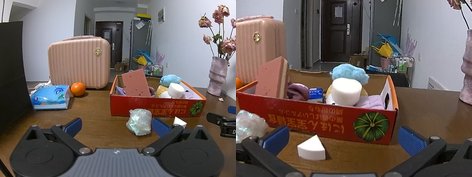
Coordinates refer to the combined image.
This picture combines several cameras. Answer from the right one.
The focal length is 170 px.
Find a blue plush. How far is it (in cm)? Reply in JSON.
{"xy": [350, 71], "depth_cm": 36.0}
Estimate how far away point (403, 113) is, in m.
0.400
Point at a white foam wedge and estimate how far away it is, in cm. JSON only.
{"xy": [311, 148], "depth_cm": 24.2}
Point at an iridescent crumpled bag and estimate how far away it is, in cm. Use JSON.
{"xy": [249, 125], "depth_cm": 23.9}
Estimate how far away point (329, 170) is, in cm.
22.4
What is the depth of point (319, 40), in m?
4.615
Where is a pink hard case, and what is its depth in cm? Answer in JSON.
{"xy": [246, 50], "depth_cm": 48.7}
